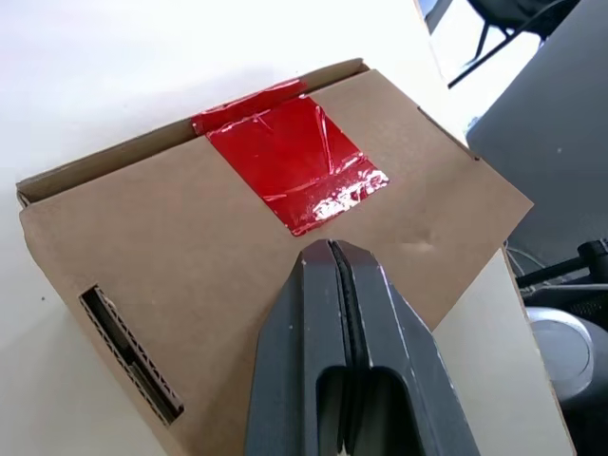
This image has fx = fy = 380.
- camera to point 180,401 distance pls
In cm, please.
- 7.5 cm
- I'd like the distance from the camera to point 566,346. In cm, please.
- 33.1 cm
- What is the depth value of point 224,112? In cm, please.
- 12.6 cm
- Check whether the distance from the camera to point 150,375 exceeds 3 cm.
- yes
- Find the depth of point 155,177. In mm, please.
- 106 mm
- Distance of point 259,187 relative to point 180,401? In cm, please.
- 6.2 cm
